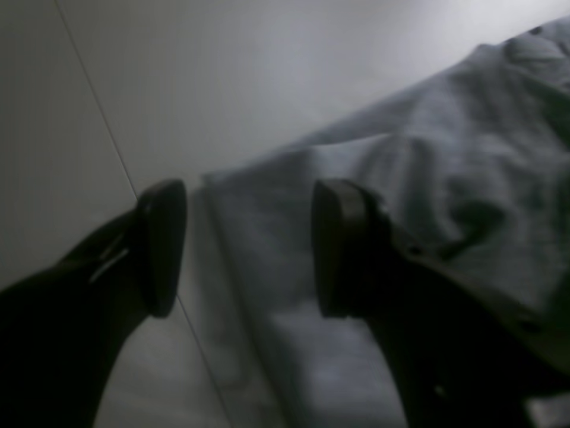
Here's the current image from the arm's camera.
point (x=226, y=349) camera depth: 199 mm
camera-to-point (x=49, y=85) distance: 249 mm
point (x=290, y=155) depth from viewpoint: 219 mm
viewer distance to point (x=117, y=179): 228 mm
